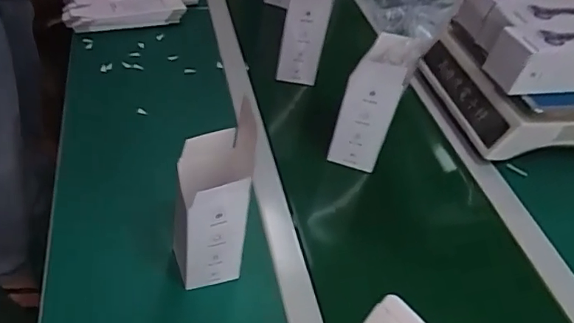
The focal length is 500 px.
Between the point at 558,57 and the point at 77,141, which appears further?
the point at 77,141

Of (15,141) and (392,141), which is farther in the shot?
(15,141)

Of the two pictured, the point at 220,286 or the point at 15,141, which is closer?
the point at 220,286

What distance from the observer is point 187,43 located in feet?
3.32

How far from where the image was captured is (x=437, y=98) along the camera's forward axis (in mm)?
880

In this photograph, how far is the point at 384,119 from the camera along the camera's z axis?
0.77 metres

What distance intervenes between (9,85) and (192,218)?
631mm

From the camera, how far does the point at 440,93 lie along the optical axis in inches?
34.46

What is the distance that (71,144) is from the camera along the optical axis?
2.955 feet

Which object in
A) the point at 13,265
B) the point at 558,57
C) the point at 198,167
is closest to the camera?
the point at 198,167

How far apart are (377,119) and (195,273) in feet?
1.16

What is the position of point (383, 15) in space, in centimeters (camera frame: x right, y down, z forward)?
(19.9, -31.6, 117.4)

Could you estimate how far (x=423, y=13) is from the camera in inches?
42.29

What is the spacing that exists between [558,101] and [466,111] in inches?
5.11

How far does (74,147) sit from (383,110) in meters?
0.55

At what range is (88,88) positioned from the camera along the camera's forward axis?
913 millimetres

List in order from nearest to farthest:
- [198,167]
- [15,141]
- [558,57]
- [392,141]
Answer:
[198,167]
[558,57]
[392,141]
[15,141]

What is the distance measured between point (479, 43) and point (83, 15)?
73.4 cm

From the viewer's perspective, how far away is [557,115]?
80.7cm

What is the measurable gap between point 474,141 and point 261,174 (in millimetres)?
346

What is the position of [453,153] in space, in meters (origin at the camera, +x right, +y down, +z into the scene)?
(0.256, -0.010, 0.868)

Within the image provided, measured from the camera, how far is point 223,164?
1.735 feet

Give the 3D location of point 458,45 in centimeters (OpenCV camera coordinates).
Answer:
(28.8, -20.0, 96.0)
